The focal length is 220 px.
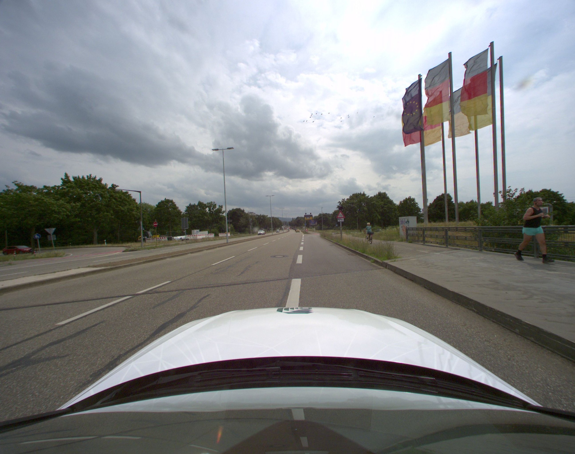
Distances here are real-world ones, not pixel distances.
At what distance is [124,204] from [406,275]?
5890cm

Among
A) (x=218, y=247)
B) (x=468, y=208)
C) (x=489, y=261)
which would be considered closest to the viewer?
(x=489, y=261)

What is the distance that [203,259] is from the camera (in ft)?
38.0

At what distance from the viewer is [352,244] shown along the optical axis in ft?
44.1

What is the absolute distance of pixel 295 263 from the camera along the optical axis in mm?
9471

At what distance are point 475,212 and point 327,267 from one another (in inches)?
401

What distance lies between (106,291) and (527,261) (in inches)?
480

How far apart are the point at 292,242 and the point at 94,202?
45.8 meters

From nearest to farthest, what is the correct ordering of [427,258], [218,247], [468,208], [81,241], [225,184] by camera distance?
[427,258]
[218,247]
[225,184]
[81,241]
[468,208]

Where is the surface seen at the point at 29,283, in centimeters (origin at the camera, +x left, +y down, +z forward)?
(732, 158, 601)

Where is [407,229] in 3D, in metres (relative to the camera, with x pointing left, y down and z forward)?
(-8.49, 0.27, 15.80)

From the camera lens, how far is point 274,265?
8.93 m

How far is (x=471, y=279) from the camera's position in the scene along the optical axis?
512cm

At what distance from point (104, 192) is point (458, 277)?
202 feet

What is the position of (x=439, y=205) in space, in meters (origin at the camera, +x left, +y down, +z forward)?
(-49.93, -6.76, 72.82)

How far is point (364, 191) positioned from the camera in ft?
225

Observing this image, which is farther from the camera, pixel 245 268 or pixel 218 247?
pixel 218 247

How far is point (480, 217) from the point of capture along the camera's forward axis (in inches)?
474

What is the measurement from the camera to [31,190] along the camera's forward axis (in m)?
30.5

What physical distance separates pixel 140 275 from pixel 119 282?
1050 mm

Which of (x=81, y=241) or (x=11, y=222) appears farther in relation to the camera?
(x=81, y=241)

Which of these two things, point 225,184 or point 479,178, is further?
point 479,178

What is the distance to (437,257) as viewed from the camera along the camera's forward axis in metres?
8.29
